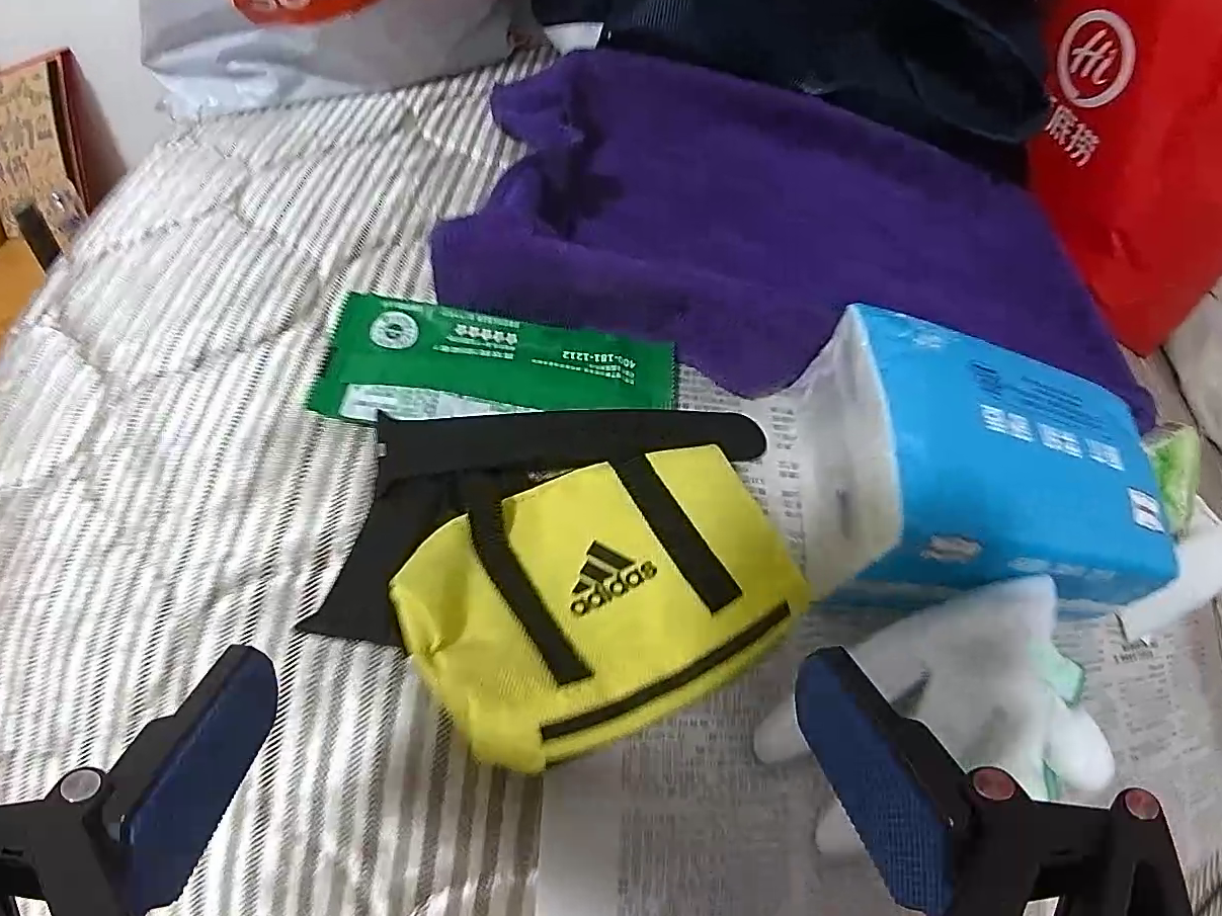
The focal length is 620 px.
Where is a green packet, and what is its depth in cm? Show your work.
Position in the image: (398, 357)
Opposite edges: (328, 352), (673, 406)
Apparent size = sqrt((673 - 328)^2 + (406 - 352)^2) = 349 px
Actual size ≈ 12.4 cm
Depth = focal length * actual size / apparent size = 620 * 12.4 / 349 = 22.0 cm
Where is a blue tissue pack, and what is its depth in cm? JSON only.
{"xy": [966, 462], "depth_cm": 14.6}
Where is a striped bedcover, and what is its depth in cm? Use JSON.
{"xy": [140, 498], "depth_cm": 18.7}
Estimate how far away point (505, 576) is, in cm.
16.7
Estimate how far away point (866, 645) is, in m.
0.159
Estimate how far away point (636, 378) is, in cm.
22.0
